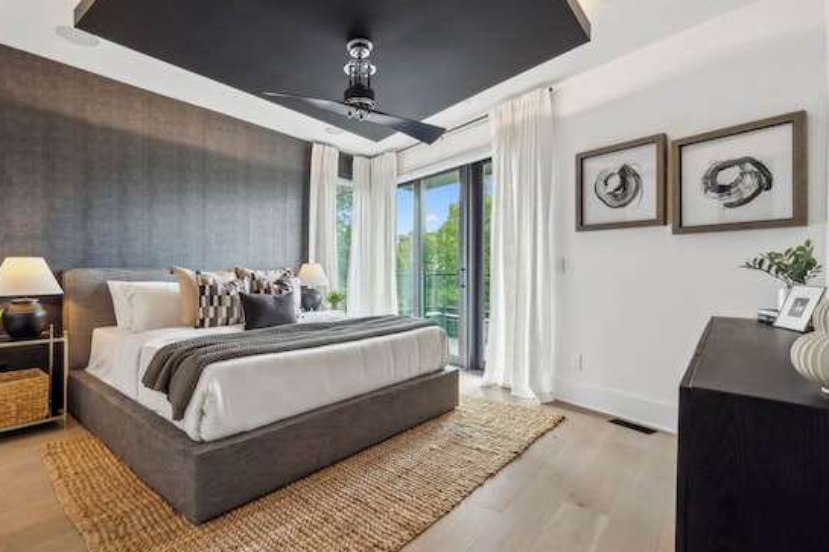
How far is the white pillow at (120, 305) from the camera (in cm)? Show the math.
Endpoints: (117, 280), (128, 329)
Actual size ≈ 37.8 cm
Size in pixels = √((128 - 117)² + (329 - 280)²) = 50 px
Focal length ≈ 400 px
Distance = focal length × actual size / size in pixels = 400 × 37.8 / 50 = 302.4 cm
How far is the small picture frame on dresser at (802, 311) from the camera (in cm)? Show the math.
Endpoints: (809, 285), (787, 330)
Actual size ≈ 21.3 cm
Size in pixels = √((809 - 787)² + (330 - 285)²) = 50 px
Distance = focal length × actual size / size in pixels = 400 × 21.3 / 50 = 170.4 cm
